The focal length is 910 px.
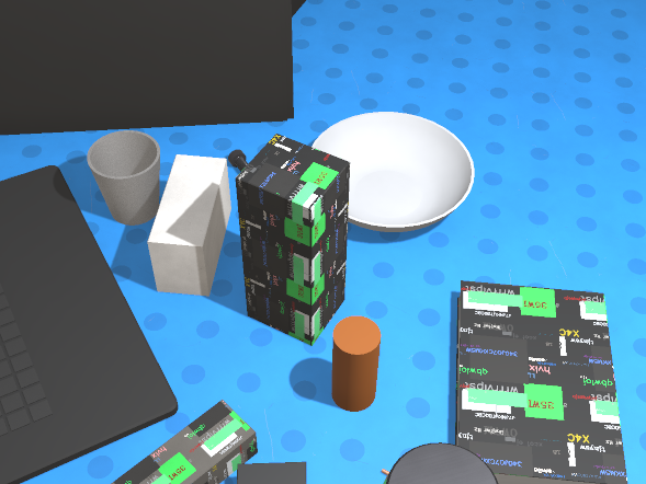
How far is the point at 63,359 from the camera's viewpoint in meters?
0.83

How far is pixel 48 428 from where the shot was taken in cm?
78.2

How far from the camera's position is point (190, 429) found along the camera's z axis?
0.76 metres

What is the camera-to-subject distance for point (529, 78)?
3.710 feet

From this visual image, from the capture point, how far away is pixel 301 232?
745 millimetres

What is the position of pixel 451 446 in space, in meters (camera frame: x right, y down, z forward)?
(0.092, 0.147, 0.653)

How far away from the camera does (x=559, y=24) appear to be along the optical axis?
3.969ft

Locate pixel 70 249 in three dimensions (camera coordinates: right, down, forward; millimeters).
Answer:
(-252, 7, 918)

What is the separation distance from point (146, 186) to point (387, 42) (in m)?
0.42

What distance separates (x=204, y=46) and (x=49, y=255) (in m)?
0.28

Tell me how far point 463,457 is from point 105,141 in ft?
1.65

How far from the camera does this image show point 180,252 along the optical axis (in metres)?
0.85

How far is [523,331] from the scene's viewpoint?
0.83 meters
